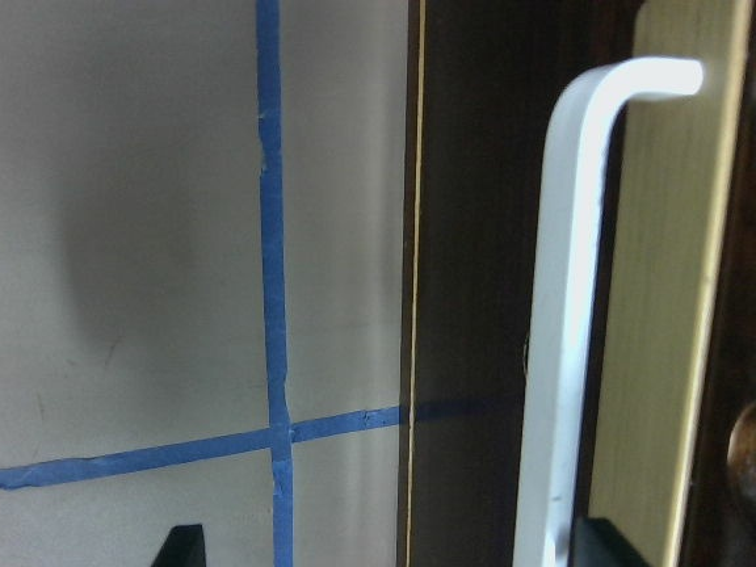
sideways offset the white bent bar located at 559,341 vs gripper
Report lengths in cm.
3.9 right
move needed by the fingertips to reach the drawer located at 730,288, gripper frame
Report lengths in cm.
7.3 right, 6.7 up, 2.0 back
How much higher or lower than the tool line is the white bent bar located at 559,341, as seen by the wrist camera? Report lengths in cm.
5.4 up
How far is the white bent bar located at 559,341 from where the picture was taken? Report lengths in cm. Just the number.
14.1
